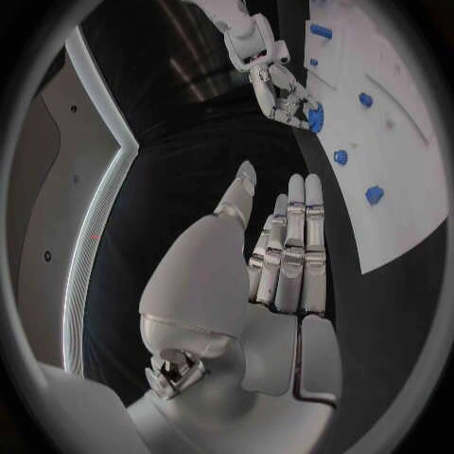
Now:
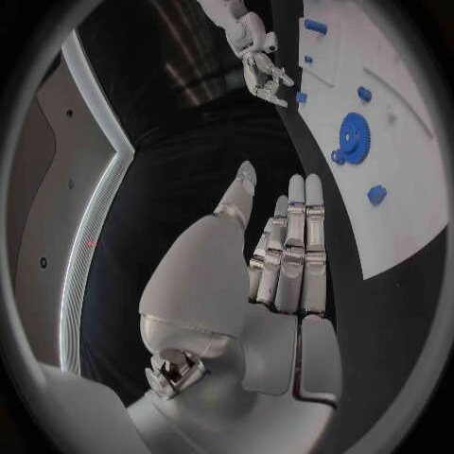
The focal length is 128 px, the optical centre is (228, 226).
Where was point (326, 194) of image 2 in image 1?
[326, 193]
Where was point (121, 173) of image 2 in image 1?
[126, 168]
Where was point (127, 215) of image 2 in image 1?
[131, 209]
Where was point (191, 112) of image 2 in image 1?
[195, 107]
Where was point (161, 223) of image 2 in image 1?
[165, 218]
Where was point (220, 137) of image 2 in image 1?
[224, 134]
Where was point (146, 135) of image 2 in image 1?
[150, 130]
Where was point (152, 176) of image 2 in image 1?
[156, 171]
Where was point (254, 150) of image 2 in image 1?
[256, 148]
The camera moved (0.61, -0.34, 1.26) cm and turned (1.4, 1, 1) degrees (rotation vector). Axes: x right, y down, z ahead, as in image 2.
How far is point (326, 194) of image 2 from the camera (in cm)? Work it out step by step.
Same point in image 1: (326, 193)
Lens distortion: too large to triangulate
Estimated depth ≈ 23.1 cm
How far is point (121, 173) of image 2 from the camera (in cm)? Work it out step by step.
Same point in image 1: (126, 168)
Lens distortion: too large to triangulate
Estimated depth ≈ 110.5 cm
